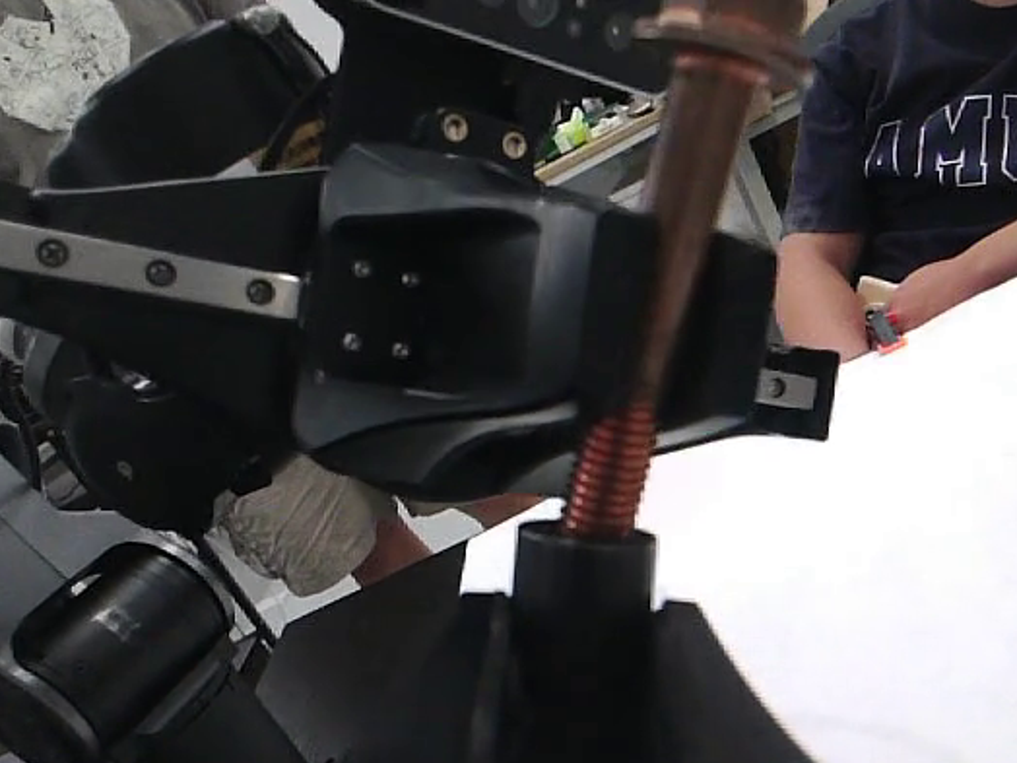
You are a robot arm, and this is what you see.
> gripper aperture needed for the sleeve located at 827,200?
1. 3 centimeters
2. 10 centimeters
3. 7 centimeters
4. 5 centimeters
3
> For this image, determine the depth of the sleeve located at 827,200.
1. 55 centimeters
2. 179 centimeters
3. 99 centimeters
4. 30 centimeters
3
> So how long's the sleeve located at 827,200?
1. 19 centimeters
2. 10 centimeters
1
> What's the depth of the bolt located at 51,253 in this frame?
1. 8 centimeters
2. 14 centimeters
2
